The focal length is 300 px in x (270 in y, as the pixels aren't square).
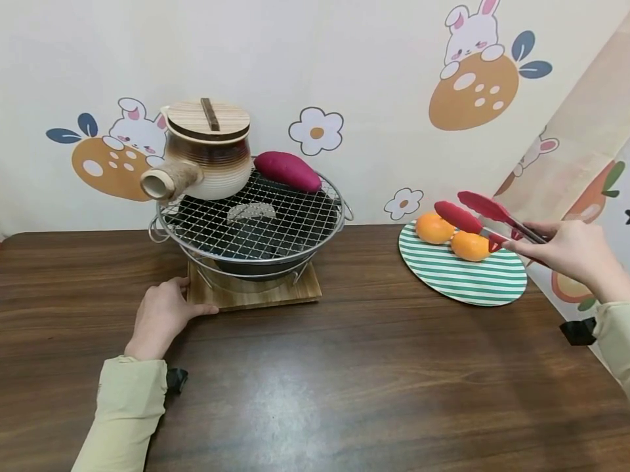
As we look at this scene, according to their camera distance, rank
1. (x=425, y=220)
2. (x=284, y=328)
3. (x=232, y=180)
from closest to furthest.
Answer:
1. (x=232, y=180)
2. (x=284, y=328)
3. (x=425, y=220)

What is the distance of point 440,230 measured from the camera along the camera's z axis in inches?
25.29

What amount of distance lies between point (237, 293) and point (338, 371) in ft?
0.656

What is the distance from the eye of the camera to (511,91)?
49.8cm

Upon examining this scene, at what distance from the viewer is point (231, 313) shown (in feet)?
1.567

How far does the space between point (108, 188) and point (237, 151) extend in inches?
9.99

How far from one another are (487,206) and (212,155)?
439mm

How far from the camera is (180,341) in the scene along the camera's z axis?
432 mm

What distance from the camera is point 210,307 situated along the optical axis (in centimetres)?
44.6

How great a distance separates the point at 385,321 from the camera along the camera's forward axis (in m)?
0.517

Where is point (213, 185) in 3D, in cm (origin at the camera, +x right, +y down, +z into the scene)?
(-13.3, -7.3, 39.0)

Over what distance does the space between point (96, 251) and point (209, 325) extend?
0.890 ft

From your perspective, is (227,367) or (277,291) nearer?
(227,367)

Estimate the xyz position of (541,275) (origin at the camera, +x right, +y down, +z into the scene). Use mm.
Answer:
(441, 85, 632)

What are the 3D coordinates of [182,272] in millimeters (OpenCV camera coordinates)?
(-232, 71, 517)

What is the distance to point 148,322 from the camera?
0.356 metres

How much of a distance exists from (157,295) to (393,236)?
0.488 meters

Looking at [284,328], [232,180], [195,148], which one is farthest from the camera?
[284,328]

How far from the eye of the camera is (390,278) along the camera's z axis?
591 mm

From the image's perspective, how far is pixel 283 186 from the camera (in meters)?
0.472

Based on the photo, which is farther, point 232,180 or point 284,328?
point 284,328

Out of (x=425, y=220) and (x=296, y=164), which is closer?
(x=296, y=164)

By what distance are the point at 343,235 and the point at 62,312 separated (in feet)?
1.679
